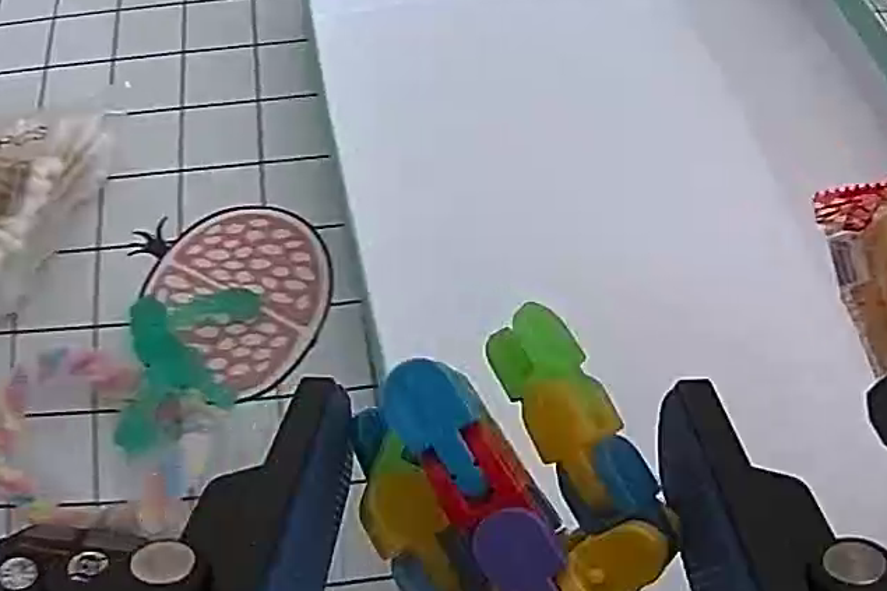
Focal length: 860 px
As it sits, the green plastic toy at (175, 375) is 20 mm tall.
